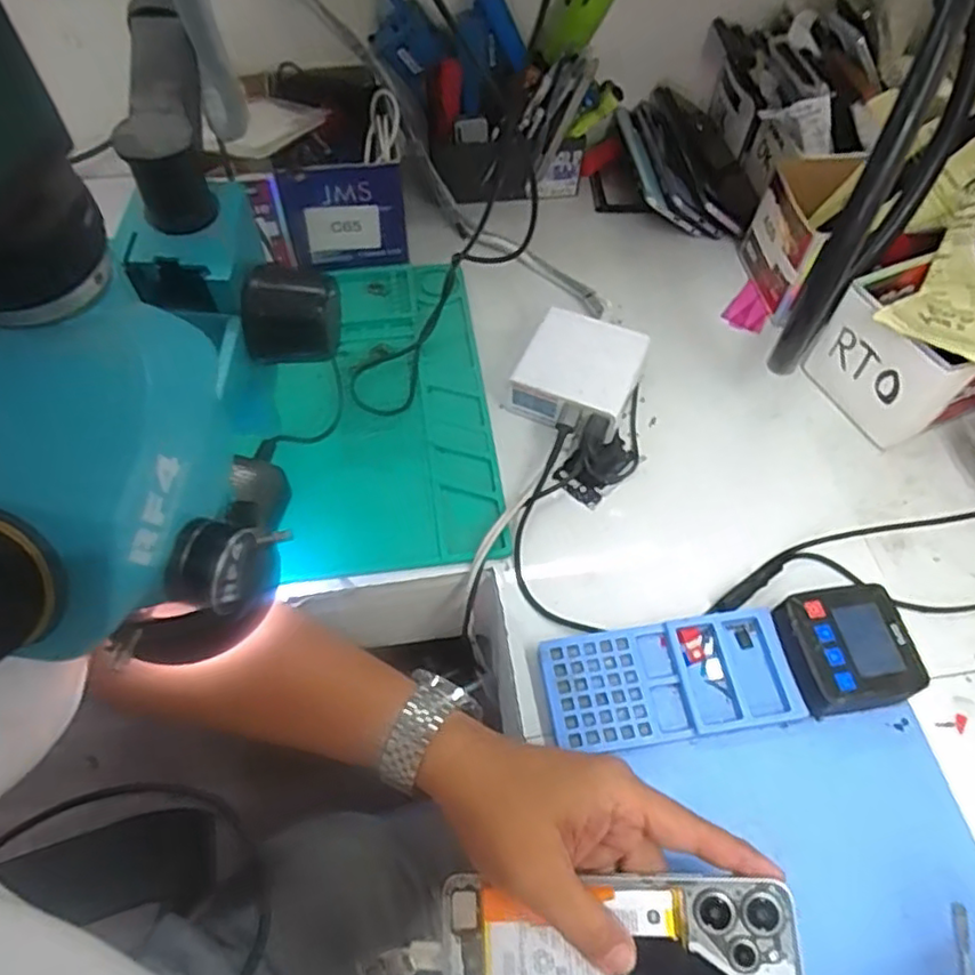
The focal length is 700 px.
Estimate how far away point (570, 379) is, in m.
0.52
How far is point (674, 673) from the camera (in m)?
0.42
